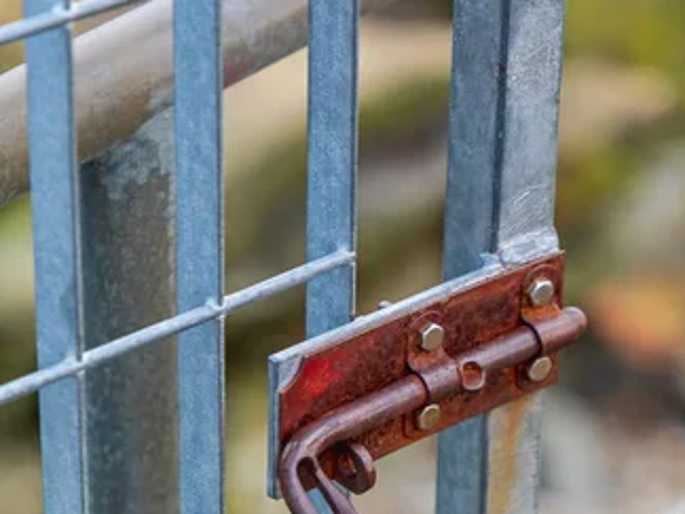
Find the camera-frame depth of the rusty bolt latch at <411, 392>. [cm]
140.8 cm
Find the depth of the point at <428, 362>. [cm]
141.4 cm
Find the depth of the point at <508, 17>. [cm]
139.6 cm
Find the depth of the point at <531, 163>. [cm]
141.8 cm
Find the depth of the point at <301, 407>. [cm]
139.2 cm
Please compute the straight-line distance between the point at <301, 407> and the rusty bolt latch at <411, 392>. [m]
0.050 m
